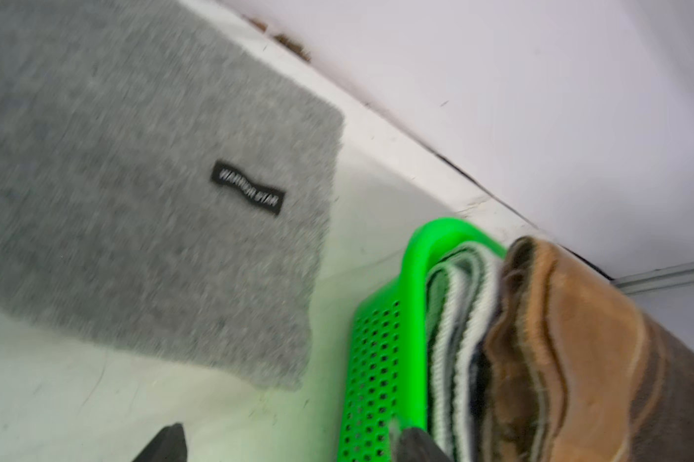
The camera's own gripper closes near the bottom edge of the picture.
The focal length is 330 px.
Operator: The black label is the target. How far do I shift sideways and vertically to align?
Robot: 21mm to the left; 24mm up
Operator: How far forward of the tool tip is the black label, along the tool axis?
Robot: roughly 144mm
